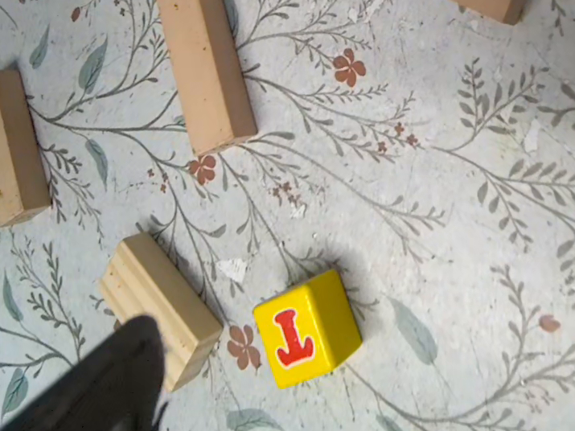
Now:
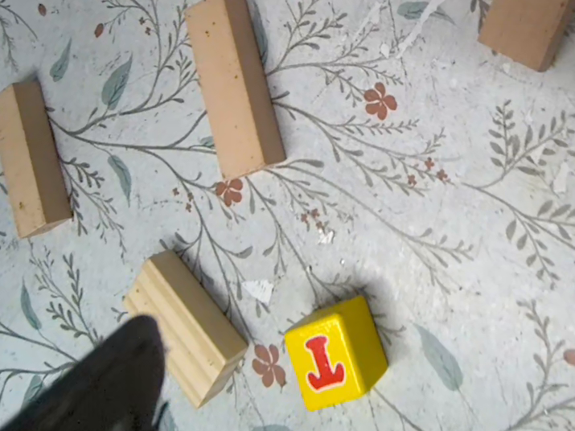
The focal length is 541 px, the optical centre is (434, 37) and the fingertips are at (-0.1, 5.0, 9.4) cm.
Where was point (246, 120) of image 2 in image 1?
[215, 92]
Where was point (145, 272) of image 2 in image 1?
[118, 254]
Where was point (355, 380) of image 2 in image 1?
[324, 354]
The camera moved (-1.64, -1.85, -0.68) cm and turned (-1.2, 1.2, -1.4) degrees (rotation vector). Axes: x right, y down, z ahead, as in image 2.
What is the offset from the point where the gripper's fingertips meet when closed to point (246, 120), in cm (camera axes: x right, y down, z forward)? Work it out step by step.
Match in image 1: (215, 92)
Lens distortion: small
Corrected for the turn = (215, 92) rotated by (1.2, -1.2, 1.4) degrees = (201, 75)
Parallax in x = 201 - 246 = -45 px
Pixels from centre = 201 - 434 = -233 px
Depth = (focal length * move right - pixels from centre * move ahead) / parallax = (541 * (-1.64) - (-233) * (-0.68)) / (-45) = (-887.24 - 158.44) / (-45) = -1045.68 / (-45) = 23.2 cm
Right of the camera: about -8.0 cm
Down from the camera: about 3.3 cm
Offset = (right, down, depth) - fingertips = (-8.0, 3.3, 23.2) - (-0.1, 5.0, 9.4) = (-7.9, -1.7, 13.8) cm
Between the fingers? no
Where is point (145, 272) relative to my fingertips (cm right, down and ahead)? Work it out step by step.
Match in image 1: (118, 254)
Lens distortion: small
Corrected for the turn = (118, 254) rotated by (1.2, -1.2, 1.4) degrees = (100, 236)
Parallax in x = 100 - 145 = -45 px
Pixels from centre = 100 - 434 = -334 px
Depth = (focal length * move right - pixels from centre * move ahead) / parallax = (541 * (-1.64) - (-334) * (-0.68)) / (-45) = (-887.24 - 227.12) / (-45) = -1114.36 / (-45) = 24.8 cm
Right of the camera: about -13.3 cm
Down from the camera: about 10.0 cm
Offset = (right, down, depth) - fingertips = (-13.3, 10.0, 24.8) - (-0.1, 5.0, 9.4) = (-13.2, 5.0, 15.4) cm
Between the fingers? no
